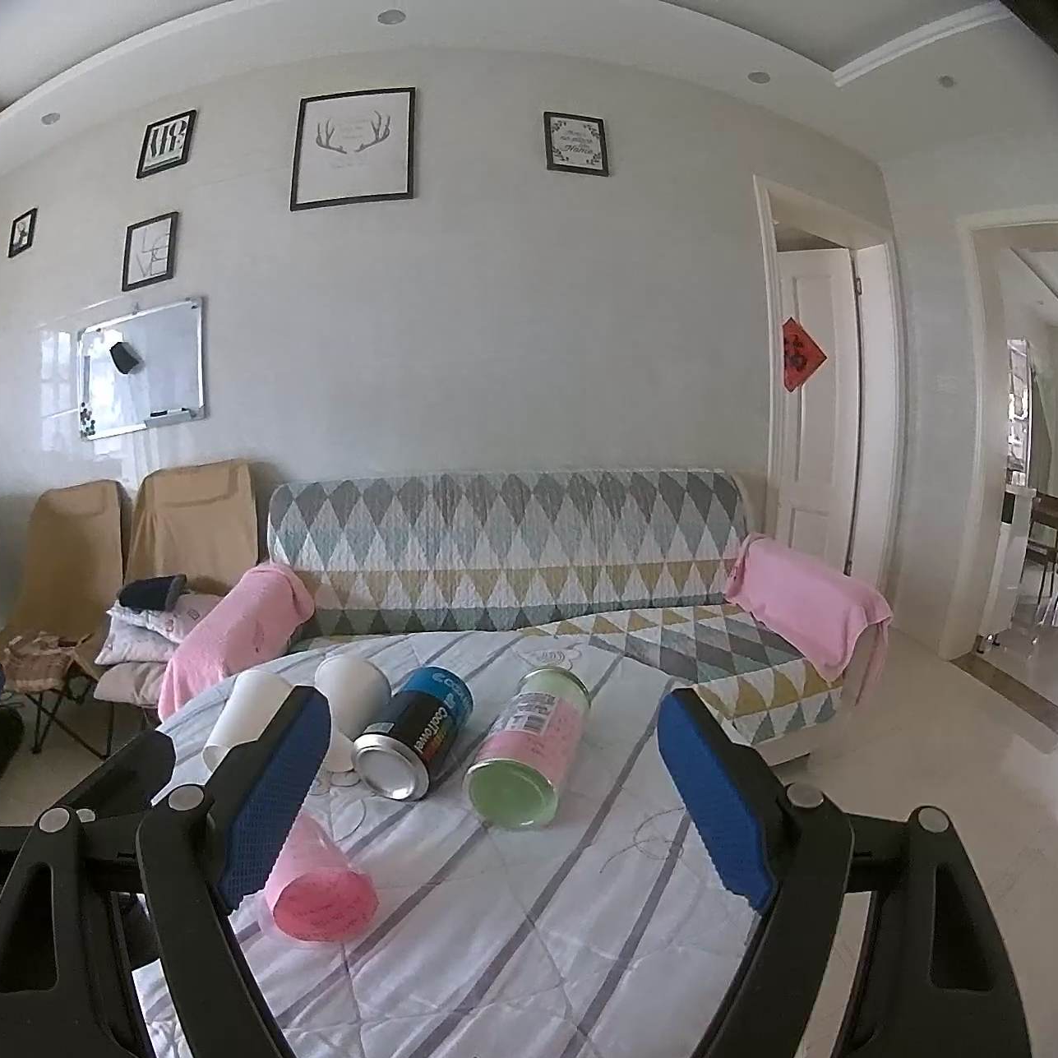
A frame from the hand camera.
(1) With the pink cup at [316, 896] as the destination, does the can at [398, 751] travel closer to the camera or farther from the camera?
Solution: Closer.
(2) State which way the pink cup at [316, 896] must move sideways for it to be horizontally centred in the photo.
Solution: Right.
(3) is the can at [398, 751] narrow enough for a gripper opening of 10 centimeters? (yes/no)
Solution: Yes.
